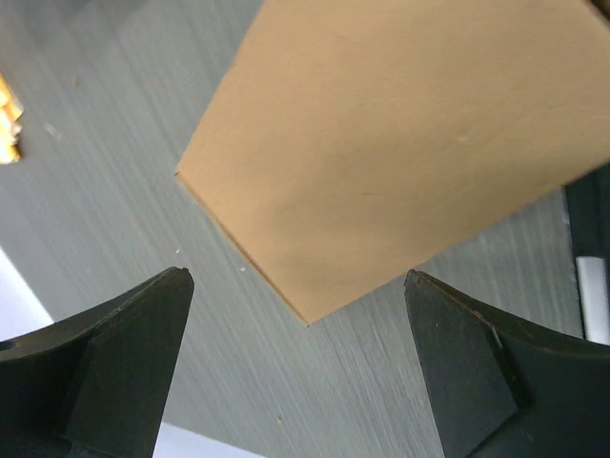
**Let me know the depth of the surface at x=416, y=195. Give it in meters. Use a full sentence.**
The range from the camera to the surface at x=416, y=195 is 0.155 meters.

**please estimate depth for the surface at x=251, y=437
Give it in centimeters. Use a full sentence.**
The range from the camera to the surface at x=251, y=437 is 43.8 centimeters.

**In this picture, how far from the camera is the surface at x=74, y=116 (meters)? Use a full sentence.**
The range from the camera to the surface at x=74, y=116 is 0.301 meters.

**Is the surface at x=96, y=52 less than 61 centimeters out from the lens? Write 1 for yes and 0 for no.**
1

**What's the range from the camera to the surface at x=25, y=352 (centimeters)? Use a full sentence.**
The surface at x=25, y=352 sits 6.6 centimeters from the camera.

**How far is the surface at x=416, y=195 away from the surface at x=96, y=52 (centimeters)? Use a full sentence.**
The direct distance between the surface at x=416, y=195 and the surface at x=96, y=52 works out to 23.9 centimeters.

